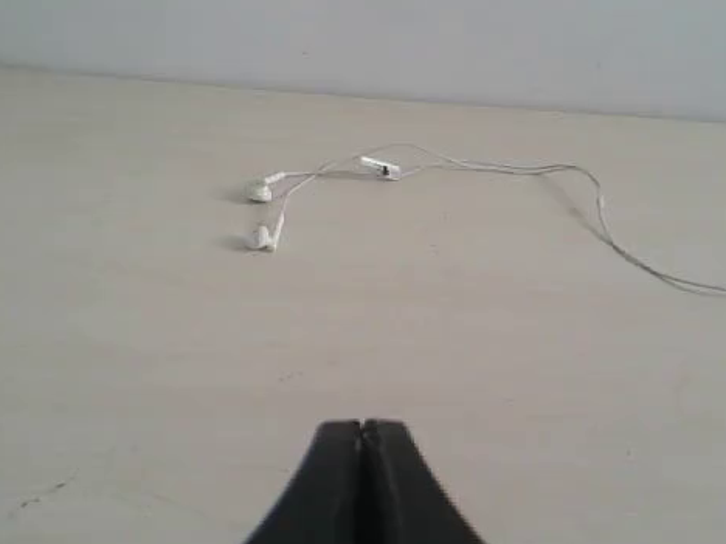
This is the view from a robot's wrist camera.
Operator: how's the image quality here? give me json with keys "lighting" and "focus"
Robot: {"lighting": "soft and fairly even, a bit muted", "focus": "slightly soft, but objects are still easy to make out"}
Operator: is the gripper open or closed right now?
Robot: it looks closed, with the two dark fingers pressed together.
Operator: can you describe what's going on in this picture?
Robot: a pair of white wired earbuds is lying on a pale, light wood-look surface, with the cable running off the right side of the view. the dark gripper tips poke in from the bottom, and there's a plain light wall or panel behind. the surface is otherwise empty apart from a few small dark marks.
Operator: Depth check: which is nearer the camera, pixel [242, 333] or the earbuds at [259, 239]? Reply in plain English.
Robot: Pixel [242, 333] is the nearer one.
